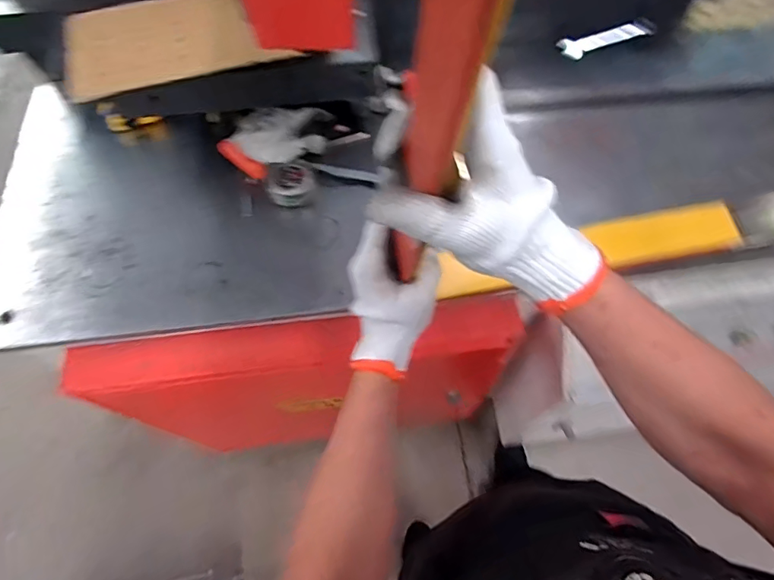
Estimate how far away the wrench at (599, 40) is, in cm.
86.3
